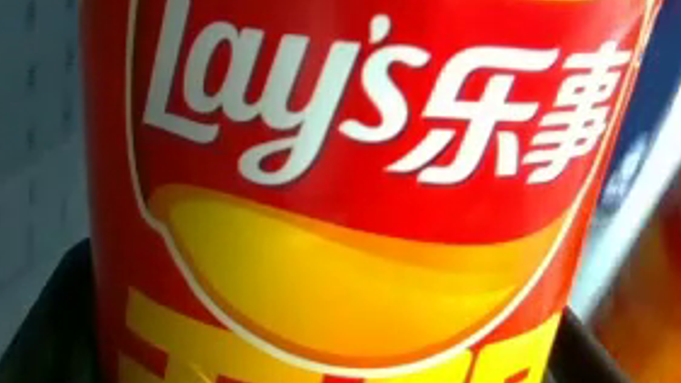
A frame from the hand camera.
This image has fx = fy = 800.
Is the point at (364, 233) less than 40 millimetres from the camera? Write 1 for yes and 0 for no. 0
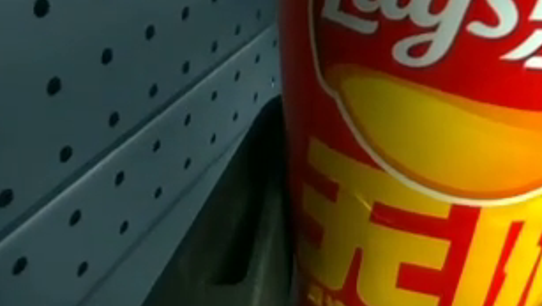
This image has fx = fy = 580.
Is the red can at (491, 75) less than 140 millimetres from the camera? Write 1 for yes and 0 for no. 1
